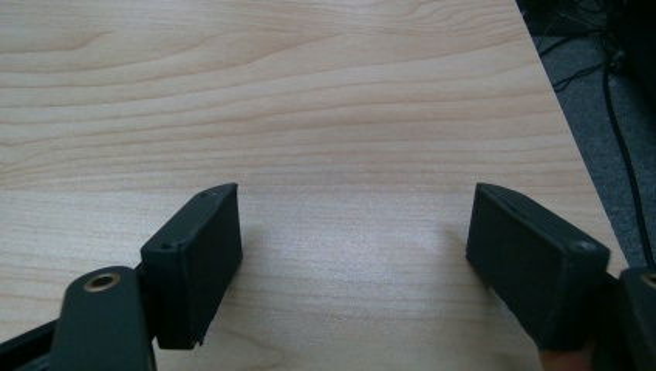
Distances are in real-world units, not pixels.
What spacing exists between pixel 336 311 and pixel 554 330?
5.4 cm

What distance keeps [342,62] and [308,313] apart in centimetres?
10.5

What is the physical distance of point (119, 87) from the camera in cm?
14.1

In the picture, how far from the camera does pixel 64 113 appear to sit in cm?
13.4

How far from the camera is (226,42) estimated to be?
15.5cm

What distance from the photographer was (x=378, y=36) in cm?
15.7

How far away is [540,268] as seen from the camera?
6.5 centimetres

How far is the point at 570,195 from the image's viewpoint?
0.12 m

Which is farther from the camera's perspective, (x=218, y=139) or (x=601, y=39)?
(x=601, y=39)

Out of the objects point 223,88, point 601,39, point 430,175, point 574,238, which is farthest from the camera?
point 601,39

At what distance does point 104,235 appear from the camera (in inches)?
4.28

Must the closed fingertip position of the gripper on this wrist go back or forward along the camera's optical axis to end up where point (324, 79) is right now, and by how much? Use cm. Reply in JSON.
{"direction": "forward", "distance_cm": 3.0}

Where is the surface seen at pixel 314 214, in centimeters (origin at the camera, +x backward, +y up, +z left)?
(-11.2, -1.0, 0.4)

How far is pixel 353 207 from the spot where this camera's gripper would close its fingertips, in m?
0.002

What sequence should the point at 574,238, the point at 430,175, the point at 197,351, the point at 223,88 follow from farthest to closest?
the point at 223,88 > the point at 430,175 > the point at 197,351 > the point at 574,238

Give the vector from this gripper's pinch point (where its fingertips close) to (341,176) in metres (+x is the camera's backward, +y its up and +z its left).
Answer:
(-0.007, 0.009, 0.004)

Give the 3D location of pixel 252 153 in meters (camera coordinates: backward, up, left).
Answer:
(-0.124, 0.012, 0.027)

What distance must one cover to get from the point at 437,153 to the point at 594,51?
1.55m

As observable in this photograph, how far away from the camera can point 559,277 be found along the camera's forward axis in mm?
61

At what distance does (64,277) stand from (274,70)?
10.6cm

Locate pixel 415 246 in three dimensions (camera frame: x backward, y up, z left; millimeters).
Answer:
(-107, -20, -28)

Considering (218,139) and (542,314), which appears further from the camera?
(218,139)

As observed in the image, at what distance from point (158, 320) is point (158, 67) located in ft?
0.40

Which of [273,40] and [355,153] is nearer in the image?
[355,153]

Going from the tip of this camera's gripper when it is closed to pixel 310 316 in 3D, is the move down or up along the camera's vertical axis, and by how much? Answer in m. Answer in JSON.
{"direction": "down", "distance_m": 0.031}

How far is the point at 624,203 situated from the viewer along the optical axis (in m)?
0.95

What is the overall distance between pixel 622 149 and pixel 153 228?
134.6cm
